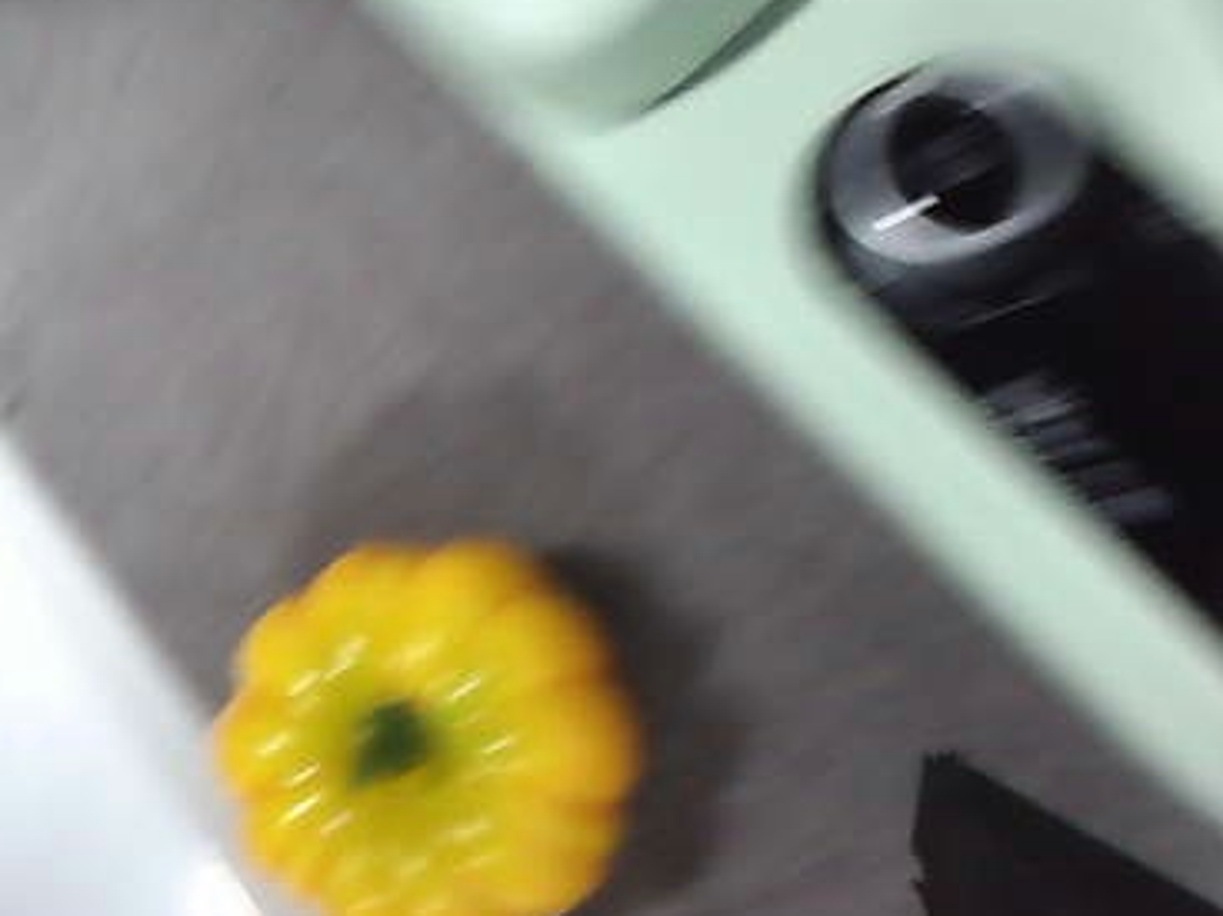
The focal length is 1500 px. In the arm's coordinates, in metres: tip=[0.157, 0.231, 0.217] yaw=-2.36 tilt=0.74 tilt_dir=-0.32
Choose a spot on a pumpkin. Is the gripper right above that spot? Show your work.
Pumpkin: at (431, 747)
Going straight down, the gripper lands at: (767, 851)
Offset right in the picture ≈ -0.053 m
Offset up in the picture ≈ 0.016 m
Picture right, in the arm's axes = (cos(yaw), sin(yaw)) = (cos(-2.36), sin(-2.36)) = (-0.710, -0.704)
Picture up, in the arm's axes = (-sin(yaw), cos(yaw)) = (0.704, -0.710)
Move = offset right × picture right + offset up × picture up = -0.053 × (-0.710, -0.704) + 0.016 × (0.704, -0.710) = (0.049, 0.026) m
New position = tip + move = (0.157, 0.231) + (0.049, 0.026) = (0.206, 0.257) m
Distance to move = √(0.049² + 0.026²) = 0.055 m
Lined up (within 0.02 m)? 0.055 ≥ 0.02, so no
